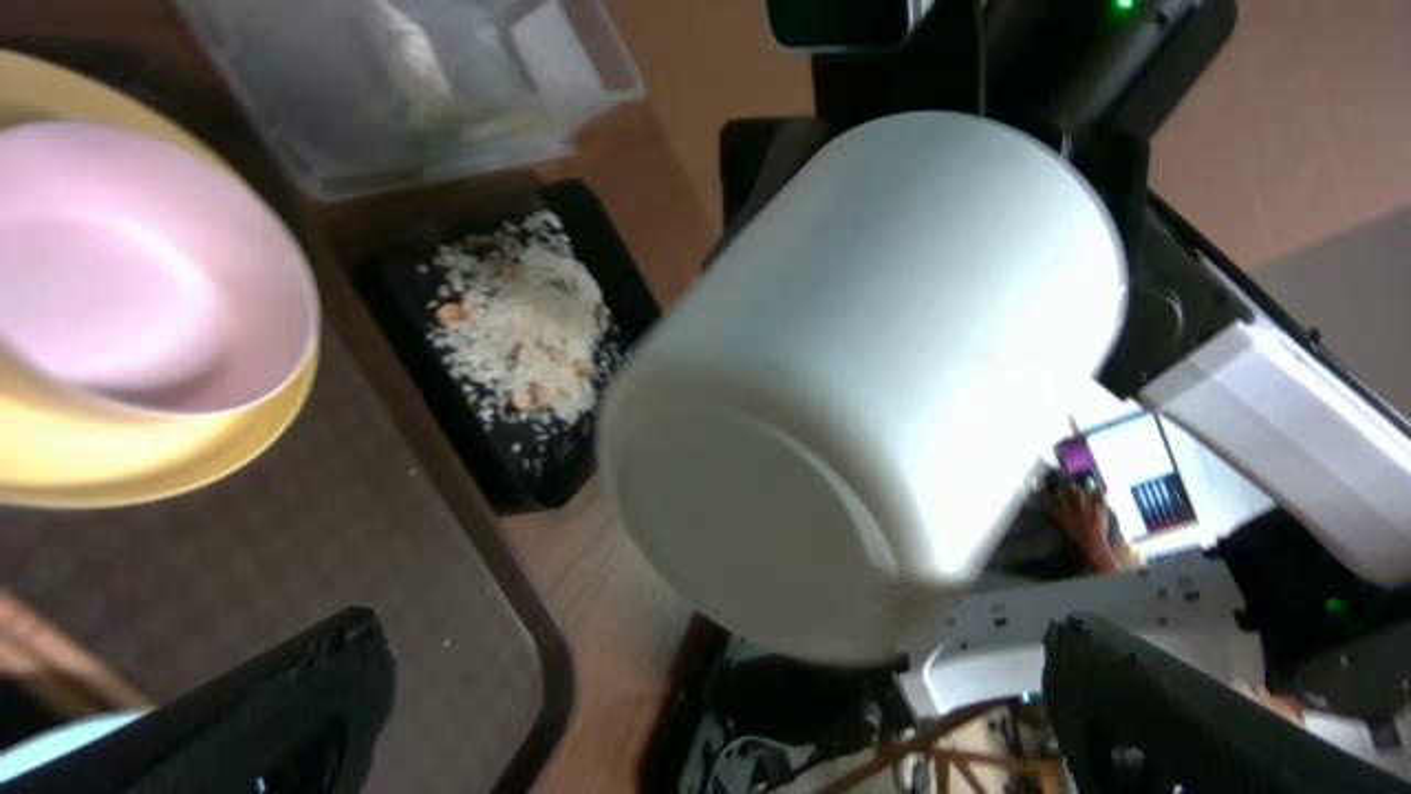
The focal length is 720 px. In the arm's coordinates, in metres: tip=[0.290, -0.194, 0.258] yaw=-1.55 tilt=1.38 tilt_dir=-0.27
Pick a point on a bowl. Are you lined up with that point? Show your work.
Bowl: pixel (159, 296)
Spot straight below the gripper: below the picture
Gap right in the picture ≈ -0.052 m
Gap up in the picture ≈ 0.202 m
Picture right, in the arm's axes = (cos(yaw), sin(yaw)) = (cos(-1.55), sin(-1.55)) = (0.021, -1.000)
Picture up, in the arm's axes = (-sin(yaw), cos(yaw)) = (1.000, 0.021)
Move = gap right · picture right + gap up · picture up = -0.052 · (0.021, -1.000) + 0.202 · (1.000, 0.021) = (0.201, 0.056) m
New position = tip + move = (0.290, -0.194) + (0.201, 0.056) = (0.491, -0.138) m
Distance to move = √(0.201² + 0.056²) = 0.209 m
Lined up (within 0.02 m)? 0.209 ≥ 0.02, so no
